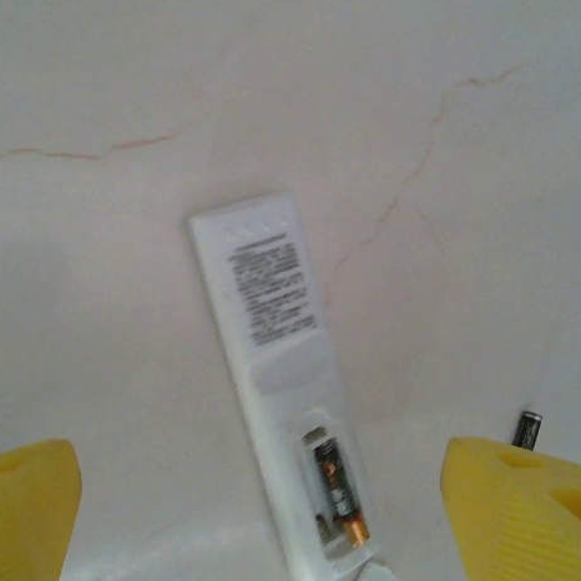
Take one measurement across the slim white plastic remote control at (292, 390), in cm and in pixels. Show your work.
True size ≈ 4.6 cm
Opposite edges: (242, 405), (338, 378)
Apparent size = √((338 - 242)² + (405 - 378)²) = 100 px
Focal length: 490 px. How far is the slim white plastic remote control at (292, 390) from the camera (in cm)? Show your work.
Distance from the camera = focal length × true size / apparent size = 490 × 4.6 / 100 = 22.5 cm
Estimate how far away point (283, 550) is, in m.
0.235
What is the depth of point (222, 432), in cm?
22.1
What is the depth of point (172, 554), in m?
0.212
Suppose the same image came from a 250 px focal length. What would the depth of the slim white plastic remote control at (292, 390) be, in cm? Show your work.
Distance from the camera = focal length × true size / apparent size = 250 × 4.6 / 100 = 11.5 cm
